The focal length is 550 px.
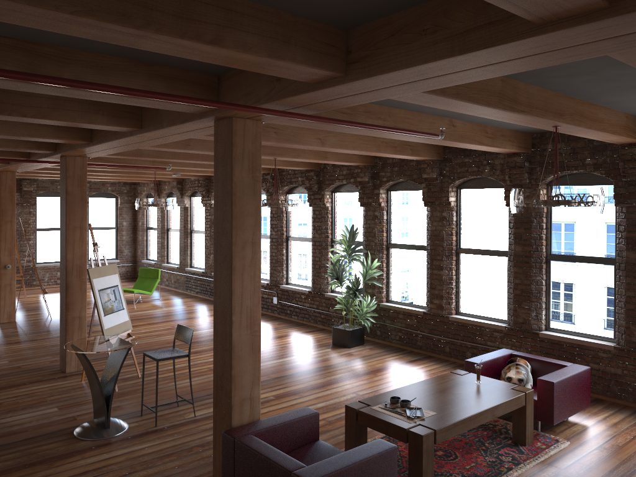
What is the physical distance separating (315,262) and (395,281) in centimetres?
197

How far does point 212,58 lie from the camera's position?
9.40 feet

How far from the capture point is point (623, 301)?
667 centimetres

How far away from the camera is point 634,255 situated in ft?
21.5

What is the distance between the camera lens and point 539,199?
4837 mm

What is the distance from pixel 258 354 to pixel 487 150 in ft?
14.1

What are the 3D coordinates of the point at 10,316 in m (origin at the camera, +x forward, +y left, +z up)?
(11.25, 6.28, -2.11)

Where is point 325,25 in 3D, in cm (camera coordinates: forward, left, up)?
(311, -4, 106)

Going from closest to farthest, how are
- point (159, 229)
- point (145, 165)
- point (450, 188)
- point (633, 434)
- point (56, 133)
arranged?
point (633, 434) → point (56, 133) → point (450, 188) → point (145, 165) → point (159, 229)

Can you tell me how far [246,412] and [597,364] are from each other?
4729 millimetres

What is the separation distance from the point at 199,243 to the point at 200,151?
7846 millimetres

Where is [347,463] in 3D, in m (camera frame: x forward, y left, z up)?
(3.78, -0.20, -1.72)

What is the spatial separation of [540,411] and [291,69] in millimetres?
4583

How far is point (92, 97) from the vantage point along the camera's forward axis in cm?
390

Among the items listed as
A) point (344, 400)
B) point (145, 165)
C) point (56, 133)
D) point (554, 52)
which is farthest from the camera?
point (145, 165)

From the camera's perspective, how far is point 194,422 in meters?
6.02

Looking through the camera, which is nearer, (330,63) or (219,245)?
(330,63)

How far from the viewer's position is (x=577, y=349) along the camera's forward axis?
7071 millimetres

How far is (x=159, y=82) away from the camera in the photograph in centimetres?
402

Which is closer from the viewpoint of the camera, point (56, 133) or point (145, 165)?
point (56, 133)

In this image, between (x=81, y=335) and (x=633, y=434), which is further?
(x=81, y=335)

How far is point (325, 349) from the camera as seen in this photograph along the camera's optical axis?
9158 millimetres

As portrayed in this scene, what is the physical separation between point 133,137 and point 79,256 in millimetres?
2964
